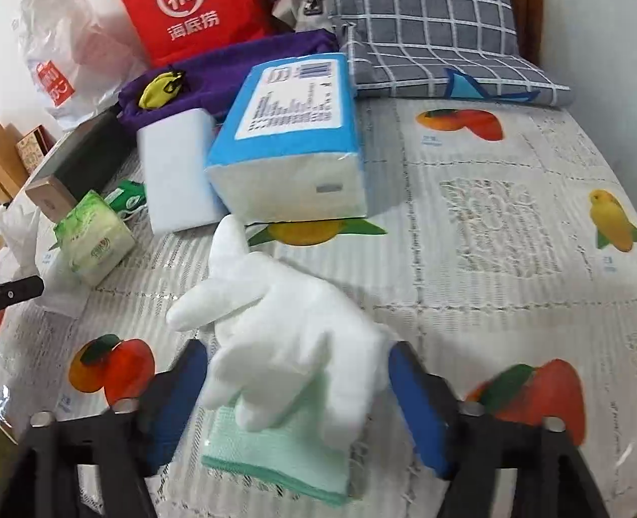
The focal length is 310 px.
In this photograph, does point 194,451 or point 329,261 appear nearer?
point 194,451

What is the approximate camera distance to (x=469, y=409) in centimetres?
7.2

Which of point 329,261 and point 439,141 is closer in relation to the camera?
point 329,261

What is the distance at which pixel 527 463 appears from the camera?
0.053 meters

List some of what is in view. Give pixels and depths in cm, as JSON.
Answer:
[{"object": "white sponge block", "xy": [175, 173], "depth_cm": 19.7}, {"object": "green wipes packet", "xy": [95, 244], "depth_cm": 18.4}, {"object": "white glove", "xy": [292, 340], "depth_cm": 14.0}, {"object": "blue tissue pack", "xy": [292, 143], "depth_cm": 15.9}, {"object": "folded green cloth", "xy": [276, 450], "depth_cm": 12.4}]

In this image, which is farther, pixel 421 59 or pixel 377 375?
pixel 421 59

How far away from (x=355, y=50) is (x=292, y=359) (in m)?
0.317

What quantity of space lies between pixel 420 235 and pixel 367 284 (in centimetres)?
4.7

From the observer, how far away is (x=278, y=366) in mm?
135

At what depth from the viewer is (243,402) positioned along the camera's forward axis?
5.14 inches

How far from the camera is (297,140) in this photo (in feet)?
0.525

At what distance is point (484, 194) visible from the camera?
0.630 ft

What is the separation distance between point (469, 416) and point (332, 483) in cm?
8.0

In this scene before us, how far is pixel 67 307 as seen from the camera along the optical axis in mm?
192

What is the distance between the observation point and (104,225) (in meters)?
0.193

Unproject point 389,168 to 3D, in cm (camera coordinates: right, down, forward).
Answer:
(5.3, -6.7, 21.8)

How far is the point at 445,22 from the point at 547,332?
39.5 centimetres

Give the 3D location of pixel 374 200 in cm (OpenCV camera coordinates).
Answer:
(3.7, -3.9, 20.2)
